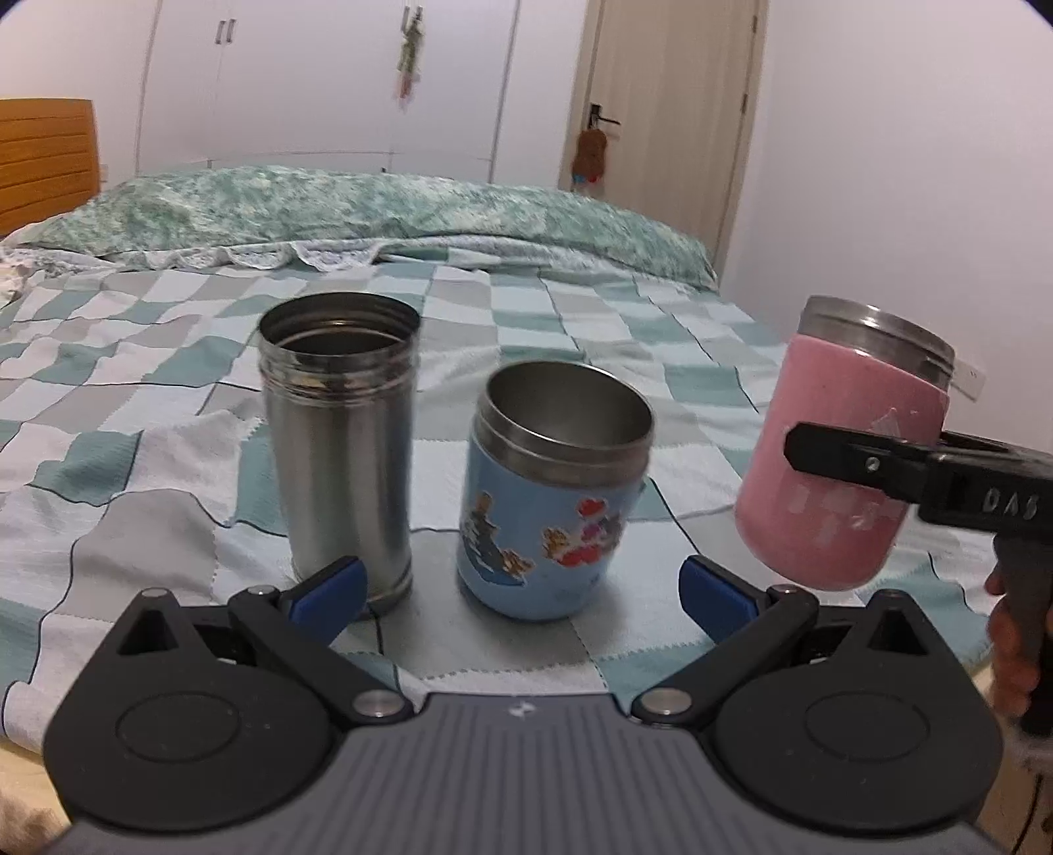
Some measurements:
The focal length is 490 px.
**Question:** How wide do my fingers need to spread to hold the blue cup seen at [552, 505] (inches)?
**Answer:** 3.0 inches

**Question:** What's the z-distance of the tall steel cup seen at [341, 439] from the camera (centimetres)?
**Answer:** 16.9 centimetres

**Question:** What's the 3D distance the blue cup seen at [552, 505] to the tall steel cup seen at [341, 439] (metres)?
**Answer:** 0.085 metres

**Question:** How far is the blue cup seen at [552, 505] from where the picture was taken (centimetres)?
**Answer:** 19.3 centimetres

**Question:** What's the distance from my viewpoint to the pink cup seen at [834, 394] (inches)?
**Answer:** 6.3 inches

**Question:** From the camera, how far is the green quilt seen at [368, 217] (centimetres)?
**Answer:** 88.4 centimetres

